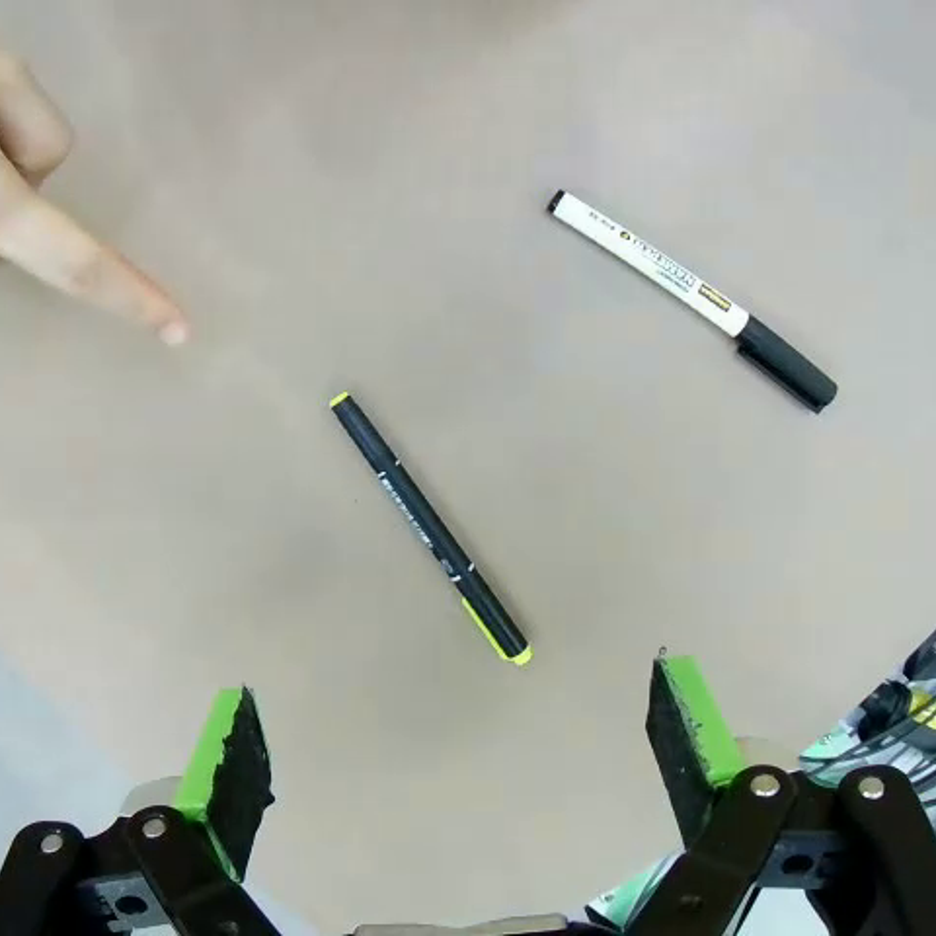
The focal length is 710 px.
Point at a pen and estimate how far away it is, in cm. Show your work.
Position in the image: (484, 609)
Edge pixels: (337, 395), (523, 663)
Size in the image = √((523 - 337)² + (663 - 395)²) = 326 px
True size ≈ 13.4 cm
Depth = focal length · true size / size in the image = 710 · 13.4 / 326 = 29.2 cm
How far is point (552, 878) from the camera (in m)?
0.320
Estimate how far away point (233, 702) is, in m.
0.131
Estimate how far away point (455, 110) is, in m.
0.249
